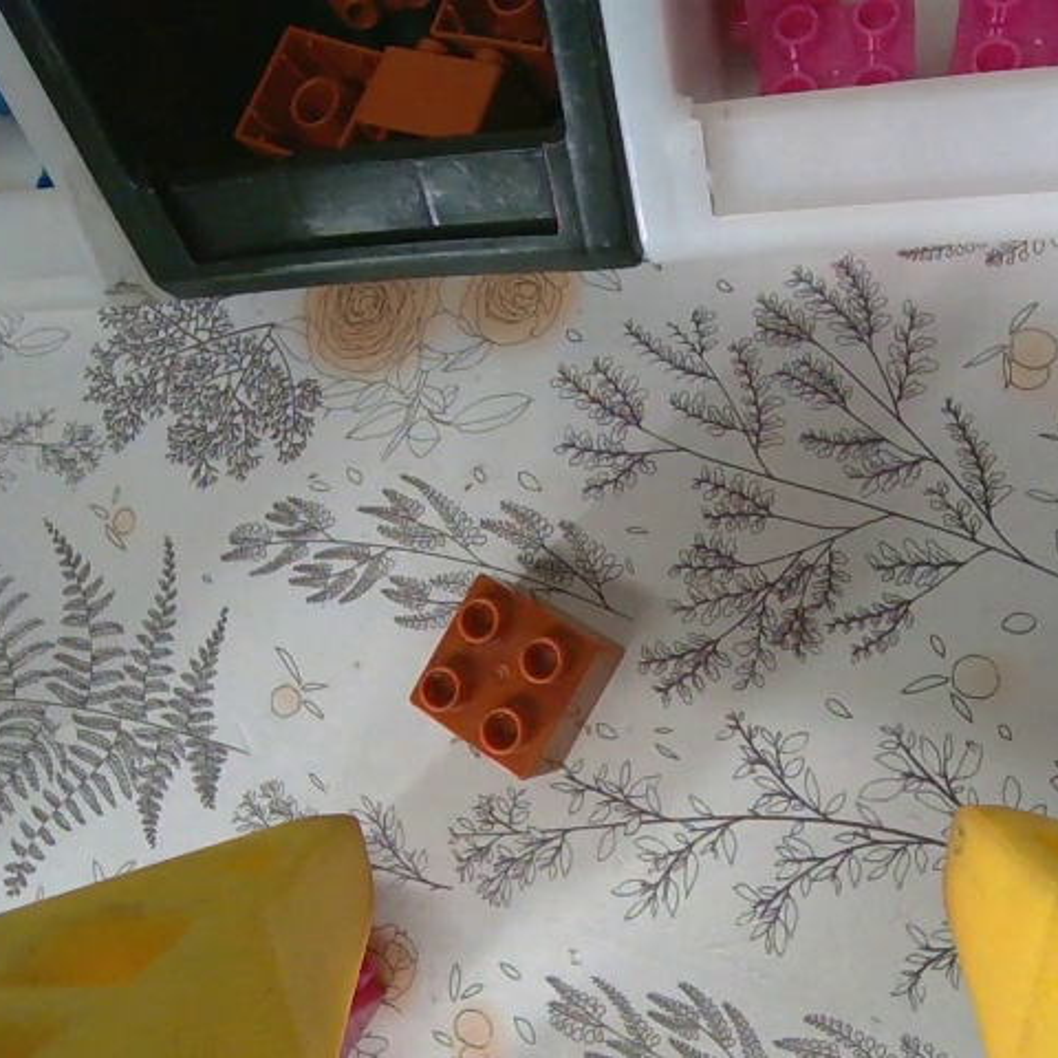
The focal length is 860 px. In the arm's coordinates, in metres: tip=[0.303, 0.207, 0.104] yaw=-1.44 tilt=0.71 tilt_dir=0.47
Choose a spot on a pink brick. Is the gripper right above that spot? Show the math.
Pink brick: pixel (1006, 34)
Spot straight below the gripper: (772, 793)
Gap right in the image ≈ 0.058 m
Gap up in the image ≈ 0.147 m
Image right, in the arm's axes = (cos(yaw), sin(yaw)) = (cos(-1.44), sin(-1.44)) = (0.130, -0.991)
Image up, in the arm's axes = (-sin(yaw), cos(yaw)) = (0.991, 0.130)
Move = gap right × image right + gap up × image up = 0.058 × (0.130, -0.991) + 0.147 × (0.991, 0.130) = (0.153, -0.038) m
New position = tip + move = (0.303, 0.207) + (0.153, -0.038) = (0.456, 0.169) m
Distance to move = √(0.153² + (-0.038)²) = 0.158 m
Lined up (within 0.02 m)? 0.158 ≥ 0.02, so no
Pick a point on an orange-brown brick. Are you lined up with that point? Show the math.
Orange-brown brick: pixel (516, 673)
Spot straight below the gripper: (772, 793)
Gap right in the image ≈ -0.048 m
Gap up in the image ≈ 0.025 m
Image right, in the arm's axes = (cos(yaw), sin(yaw)) = (cos(-1.44), sin(-1.44)) = (0.130, -0.991)
Image up, in the arm's axes = (-sin(yaw), cos(yaw)) = (0.991, 0.130)
Move = gap right × image right + gap up × image up = -0.048 × (0.130, -0.991) + 0.025 × (0.991, 0.130) = (0.019, 0.051) m
New position = tip + move = (0.303, 0.207) + (0.019, 0.051) = (0.322, 0.258) m
Distance to move = √(0.019² + 0.051²) = 0.054 m
Lined up (within 0.02 m)? 0.054 ≥ 0.02, so no
